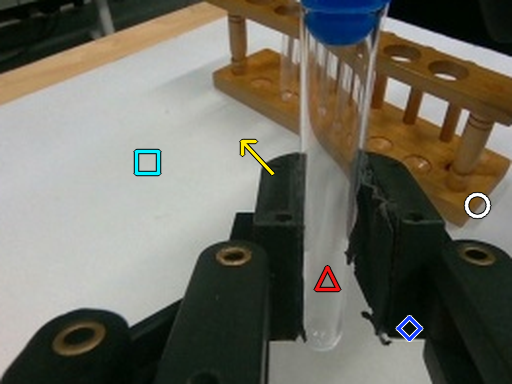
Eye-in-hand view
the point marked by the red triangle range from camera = 3.7in
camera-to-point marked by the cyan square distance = 12.3in
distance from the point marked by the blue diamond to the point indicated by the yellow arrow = 10.1in
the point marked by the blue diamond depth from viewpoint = 3.2in
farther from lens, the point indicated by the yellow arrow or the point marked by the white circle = The point indicated by the yellow arrow
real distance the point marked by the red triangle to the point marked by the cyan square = 9.5in
